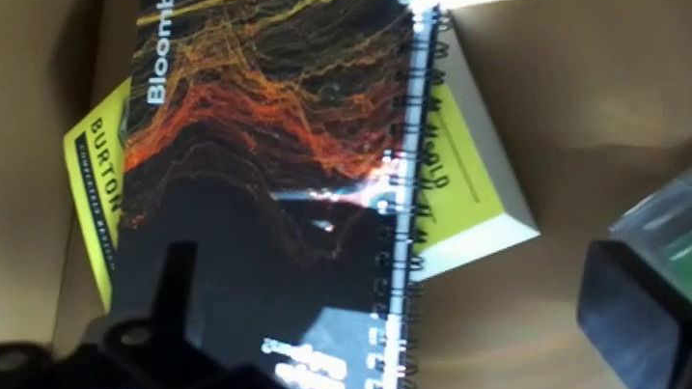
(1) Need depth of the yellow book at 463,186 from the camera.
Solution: 23.3 cm.
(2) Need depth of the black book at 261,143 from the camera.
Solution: 27.6 cm.
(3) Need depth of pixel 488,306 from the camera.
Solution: 27.4 cm.
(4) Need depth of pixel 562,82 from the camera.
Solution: 26.7 cm.
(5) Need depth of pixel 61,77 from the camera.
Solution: 45.0 cm.
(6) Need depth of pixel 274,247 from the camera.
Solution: 27.1 cm.
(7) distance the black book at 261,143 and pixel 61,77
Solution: 24.0 cm.
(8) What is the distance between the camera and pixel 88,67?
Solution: 46.4 cm.
